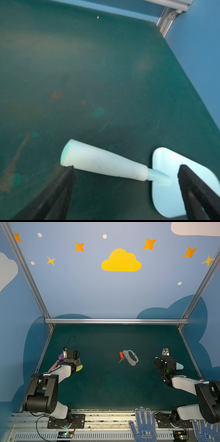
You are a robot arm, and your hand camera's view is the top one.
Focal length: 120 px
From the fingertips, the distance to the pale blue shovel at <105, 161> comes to 5.2 cm.
